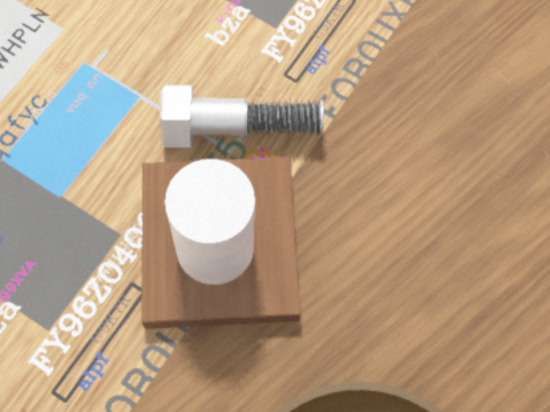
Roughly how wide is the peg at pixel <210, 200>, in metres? Approximately 0.03 meters
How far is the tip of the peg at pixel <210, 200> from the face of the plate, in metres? Approximately 0.05 meters
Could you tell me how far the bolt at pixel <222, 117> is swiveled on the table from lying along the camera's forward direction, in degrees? Approximately 87°
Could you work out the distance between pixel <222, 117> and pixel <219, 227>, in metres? Approximately 0.08 meters
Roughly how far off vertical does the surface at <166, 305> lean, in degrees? Approximately 90°
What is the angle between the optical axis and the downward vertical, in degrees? Approximately 20°
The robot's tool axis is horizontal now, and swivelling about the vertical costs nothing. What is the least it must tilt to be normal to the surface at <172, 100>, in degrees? Approximately 90°
